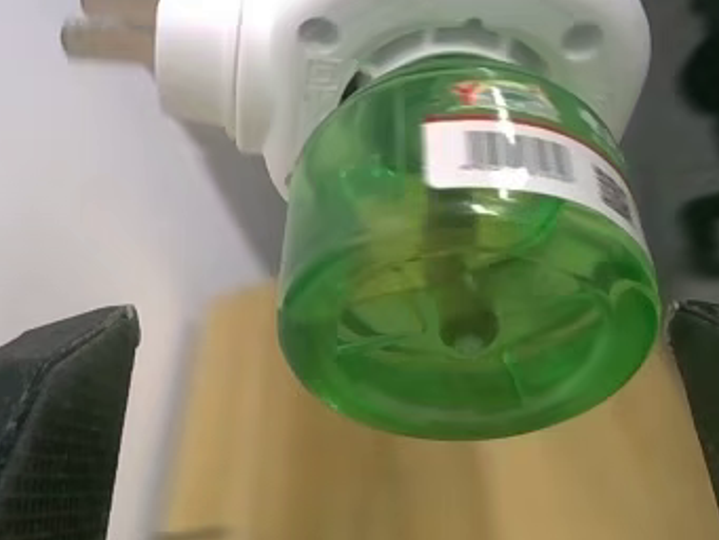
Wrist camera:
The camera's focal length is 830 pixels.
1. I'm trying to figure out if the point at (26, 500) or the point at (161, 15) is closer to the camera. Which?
point at (26, 500)
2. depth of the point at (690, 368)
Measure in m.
0.097
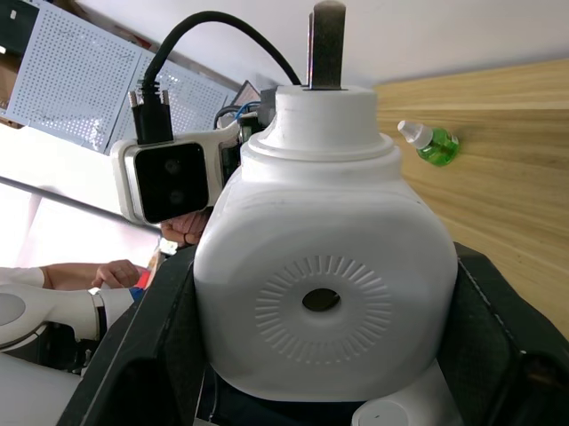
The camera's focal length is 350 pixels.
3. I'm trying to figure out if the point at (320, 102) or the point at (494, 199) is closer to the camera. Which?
point at (320, 102)
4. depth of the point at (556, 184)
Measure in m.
0.312
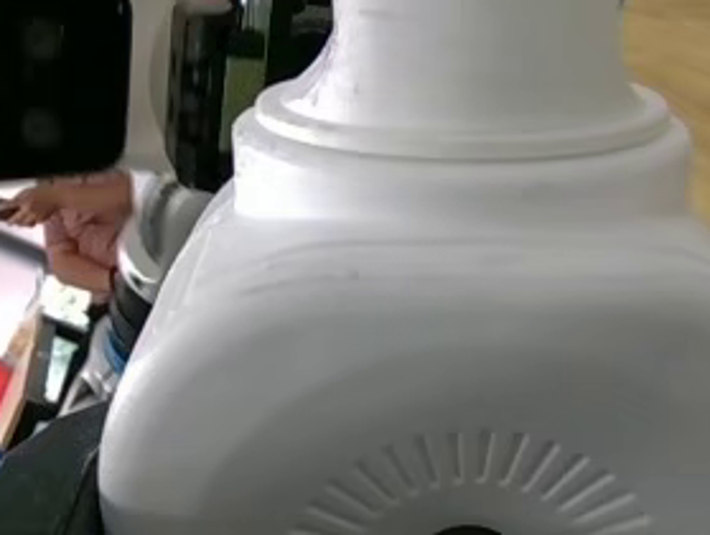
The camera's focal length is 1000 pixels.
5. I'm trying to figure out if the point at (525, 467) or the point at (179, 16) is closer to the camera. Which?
point at (525, 467)
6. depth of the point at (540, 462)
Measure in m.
0.071
